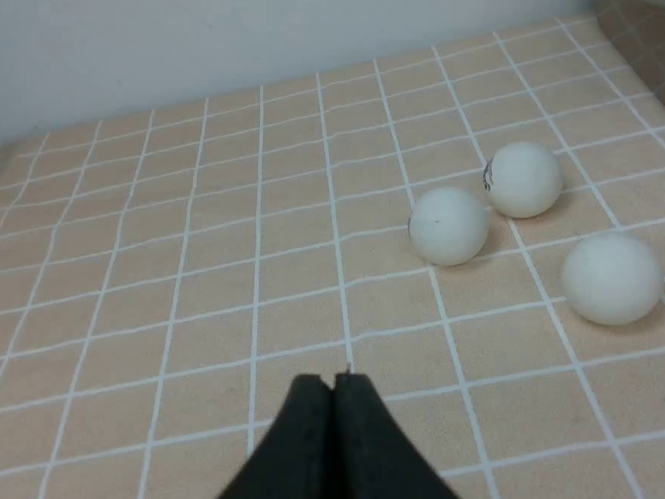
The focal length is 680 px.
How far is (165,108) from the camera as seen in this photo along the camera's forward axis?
0.576 m

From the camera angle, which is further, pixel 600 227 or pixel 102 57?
pixel 102 57

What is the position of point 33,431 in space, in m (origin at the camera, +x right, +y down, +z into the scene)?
(-0.145, 0.088, 0.326)

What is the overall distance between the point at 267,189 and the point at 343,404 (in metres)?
0.352

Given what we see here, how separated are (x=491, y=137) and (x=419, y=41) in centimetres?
16.5

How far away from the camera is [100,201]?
0.480 metres

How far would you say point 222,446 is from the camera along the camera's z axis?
0.296m

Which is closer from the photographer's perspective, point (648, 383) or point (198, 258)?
point (648, 383)

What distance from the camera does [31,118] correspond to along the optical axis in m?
0.592

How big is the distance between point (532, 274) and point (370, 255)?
8.6cm

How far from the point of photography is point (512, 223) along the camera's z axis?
14.43 inches

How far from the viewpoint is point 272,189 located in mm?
444

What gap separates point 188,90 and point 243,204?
0.191 metres

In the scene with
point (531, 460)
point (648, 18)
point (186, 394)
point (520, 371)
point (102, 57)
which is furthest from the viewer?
point (102, 57)

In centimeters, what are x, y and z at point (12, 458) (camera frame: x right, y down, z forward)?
(-15.0, 9.8, 31.6)

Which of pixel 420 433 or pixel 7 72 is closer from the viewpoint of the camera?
pixel 420 433

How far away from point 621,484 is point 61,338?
287mm

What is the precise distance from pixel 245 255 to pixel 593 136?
21.9 cm

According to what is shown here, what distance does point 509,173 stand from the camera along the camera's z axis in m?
0.347

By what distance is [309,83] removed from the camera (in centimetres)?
55.2

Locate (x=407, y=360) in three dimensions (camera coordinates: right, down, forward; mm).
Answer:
(34, 51, 310)

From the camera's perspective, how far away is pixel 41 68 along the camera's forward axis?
1.849ft

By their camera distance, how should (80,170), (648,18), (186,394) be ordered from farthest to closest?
1. (80,170)
2. (648,18)
3. (186,394)
